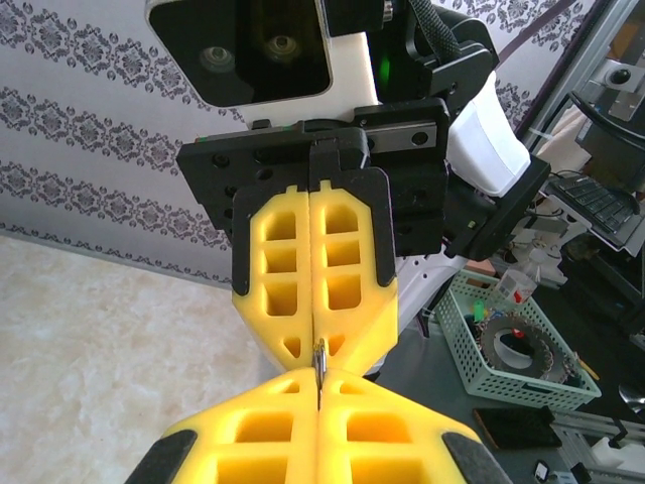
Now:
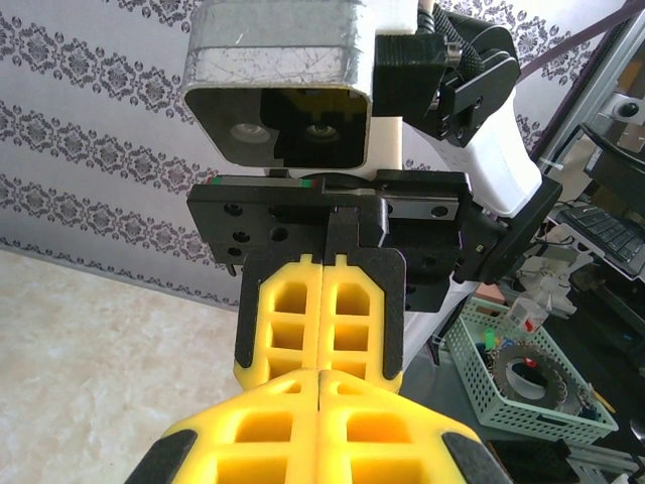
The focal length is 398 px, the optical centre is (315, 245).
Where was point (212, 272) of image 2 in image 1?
[200, 250]
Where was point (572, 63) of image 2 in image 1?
[564, 27]
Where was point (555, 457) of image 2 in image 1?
[540, 423]
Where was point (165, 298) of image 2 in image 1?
[154, 277]
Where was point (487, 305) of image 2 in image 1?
[477, 277]
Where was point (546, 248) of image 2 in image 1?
[535, 220]
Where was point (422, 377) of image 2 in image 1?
[412, 349]
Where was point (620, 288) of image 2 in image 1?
[615, 257]
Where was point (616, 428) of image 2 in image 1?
[599, 394]
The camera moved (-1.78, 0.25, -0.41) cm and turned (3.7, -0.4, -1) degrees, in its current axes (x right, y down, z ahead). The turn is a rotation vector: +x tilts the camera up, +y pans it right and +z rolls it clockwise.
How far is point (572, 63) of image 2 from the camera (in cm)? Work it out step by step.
Match in image 1: (564, 27)
Lens distortion: small
Without the rotation = (564, 27) rotated by (-3.7, 0.4, 1) degrees = (563, 63)
Disparity in x = 563 - 572 = -9 px, too small to triangulate
Depth by eye ~ 63.2 cm
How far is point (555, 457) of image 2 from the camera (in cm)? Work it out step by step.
Match in image 1: (540, 423)
Lens distortion: small
Without the rotation = (540, 423) rotated by (-3.7, 0.4, 1) degrees = (548, 460)
Disparity in x = 548 - 555 = -7 px, too small to triangulate
Depth by eye ~ 71.5 cm
